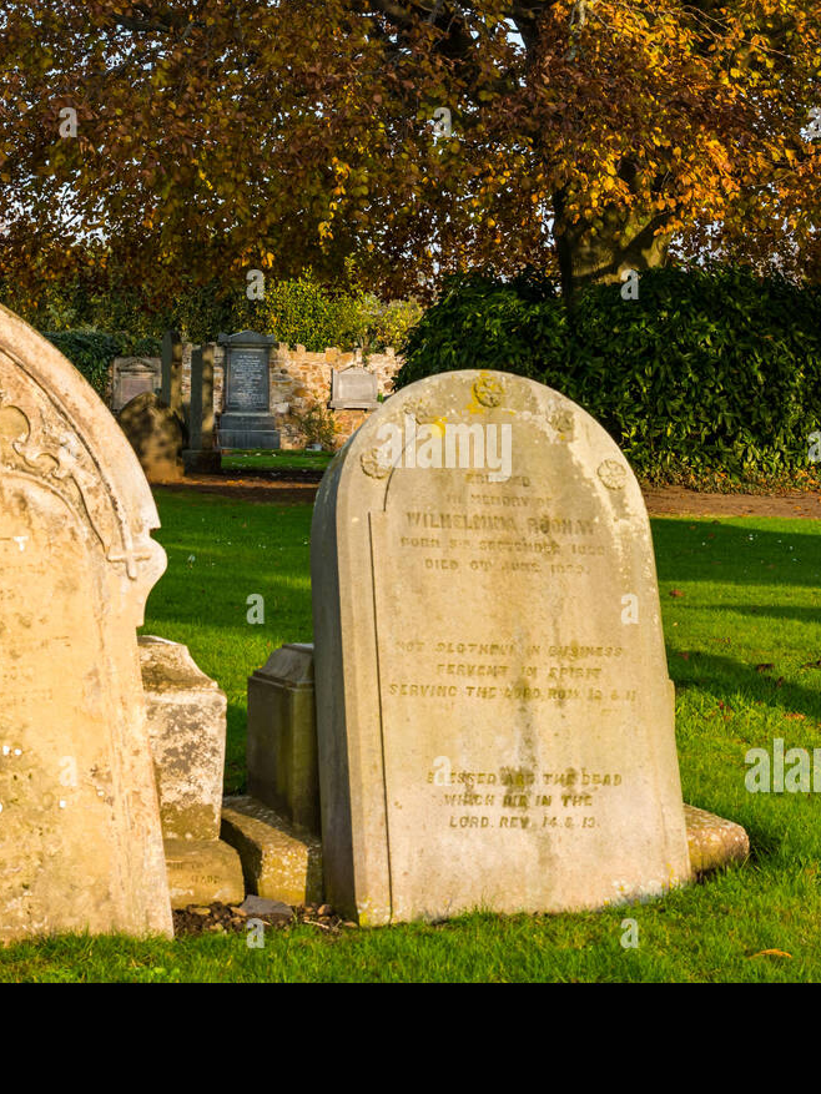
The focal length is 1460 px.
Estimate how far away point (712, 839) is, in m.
5.445
